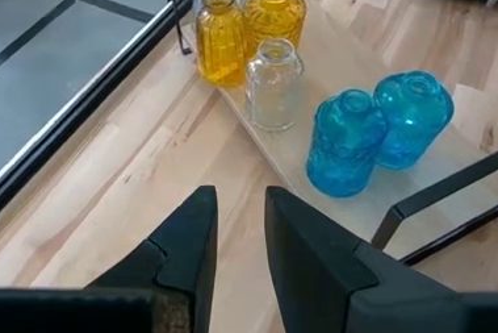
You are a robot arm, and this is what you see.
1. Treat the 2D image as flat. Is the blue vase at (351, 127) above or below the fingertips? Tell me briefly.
The blue vase at (351, 127) appears above the fingertips in the 2D image.
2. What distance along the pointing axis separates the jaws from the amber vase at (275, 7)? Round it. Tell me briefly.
40 centimeters in the pointing direction.
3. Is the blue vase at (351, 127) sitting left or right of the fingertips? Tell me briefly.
Should be right.
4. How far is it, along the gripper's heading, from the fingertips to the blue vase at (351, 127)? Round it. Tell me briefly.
Still 24 centimeters.
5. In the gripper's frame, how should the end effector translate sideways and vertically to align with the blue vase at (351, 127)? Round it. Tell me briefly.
Move 11 centimeters to the right and 6 centimeters down.
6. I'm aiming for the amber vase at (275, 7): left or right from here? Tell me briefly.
From what I can see, right.
